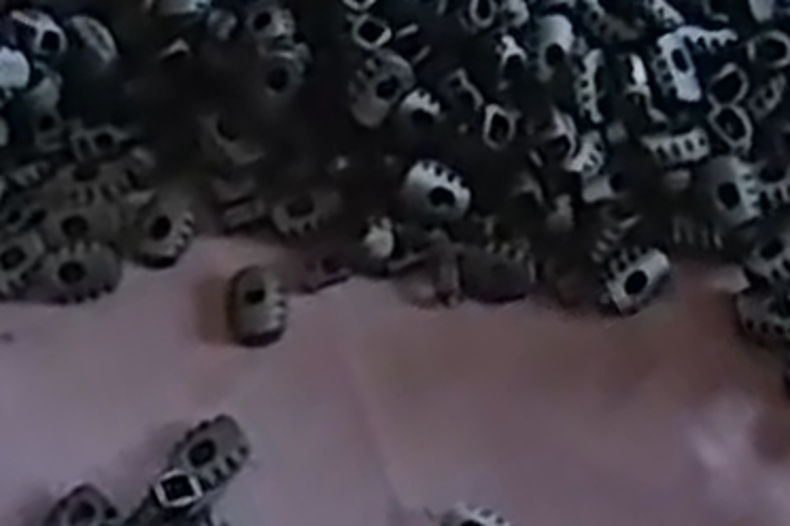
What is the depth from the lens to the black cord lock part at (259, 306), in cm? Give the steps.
Opposite edges: (255, 264), (255, 348)
True size parallel to the image plane ≈ 2.4 cm
Size in pixels = 348 - 264 = 84 px
Focal length ≈ 1550 px
Distance = focal length * true size / size in pixels = 1550 * 2.4 / 84 = 44.3 cm
